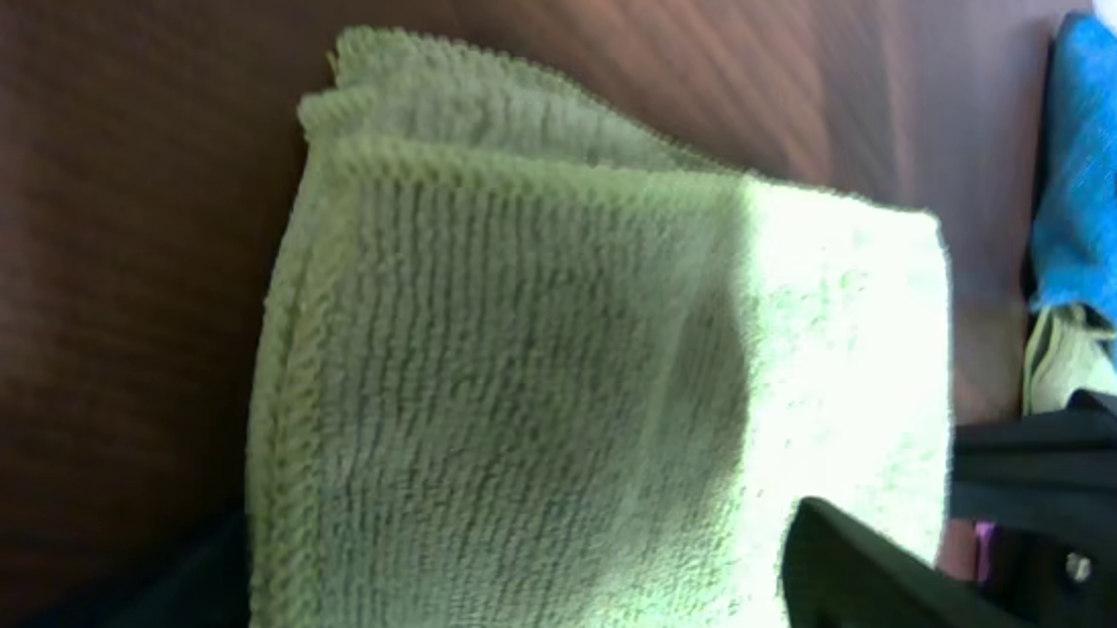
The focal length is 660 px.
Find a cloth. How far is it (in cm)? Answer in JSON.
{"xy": [1107, 100], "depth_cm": 37.1}
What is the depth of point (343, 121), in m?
0.097
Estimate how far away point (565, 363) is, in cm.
10.2
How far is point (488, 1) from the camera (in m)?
0.120
